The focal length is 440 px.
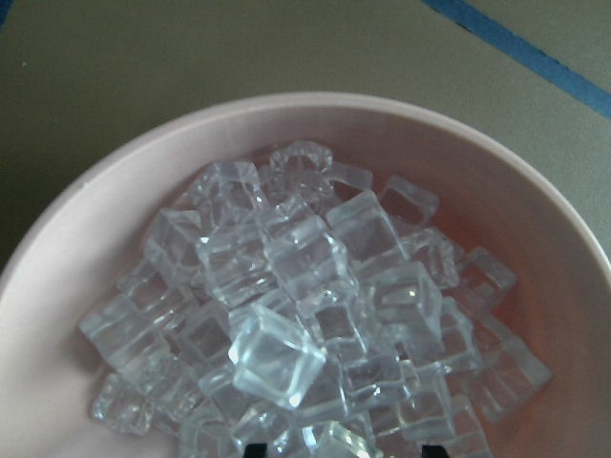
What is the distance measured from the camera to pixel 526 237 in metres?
0.150

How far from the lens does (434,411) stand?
169 millimetres

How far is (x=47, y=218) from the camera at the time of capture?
11.9 centimetres

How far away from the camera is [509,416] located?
176mm

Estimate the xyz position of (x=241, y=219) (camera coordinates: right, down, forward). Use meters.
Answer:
(-0.024, -0.003, 0.162)

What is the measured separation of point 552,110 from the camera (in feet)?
0.716

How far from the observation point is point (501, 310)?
0.182 metres

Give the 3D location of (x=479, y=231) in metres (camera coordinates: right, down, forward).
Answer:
(0.068, 0.002, 0.173)

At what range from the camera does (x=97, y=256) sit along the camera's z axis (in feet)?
0.519

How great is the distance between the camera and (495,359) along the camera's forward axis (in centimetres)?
17.7

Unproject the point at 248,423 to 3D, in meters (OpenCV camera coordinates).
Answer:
(-0.022, 0.075, 0.170)

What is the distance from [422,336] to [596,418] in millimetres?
63

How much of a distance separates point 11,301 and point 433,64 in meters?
0.197

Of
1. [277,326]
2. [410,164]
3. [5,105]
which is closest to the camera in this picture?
[277,326]

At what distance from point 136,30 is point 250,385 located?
0.553 ft

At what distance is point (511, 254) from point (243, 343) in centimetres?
10.5

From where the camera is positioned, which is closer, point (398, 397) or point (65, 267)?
point (65, 267)

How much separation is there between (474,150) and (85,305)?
14.8cm

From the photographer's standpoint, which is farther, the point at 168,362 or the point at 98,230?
the point at 168,362

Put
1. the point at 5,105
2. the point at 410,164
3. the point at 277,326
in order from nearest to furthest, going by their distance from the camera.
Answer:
1. the point at 277,326
2. the point at 410,164
3. the point at 5,105

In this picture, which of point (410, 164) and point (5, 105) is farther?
point (5, 105)

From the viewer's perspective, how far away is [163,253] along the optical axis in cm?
17.1

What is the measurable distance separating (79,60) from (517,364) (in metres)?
0.233
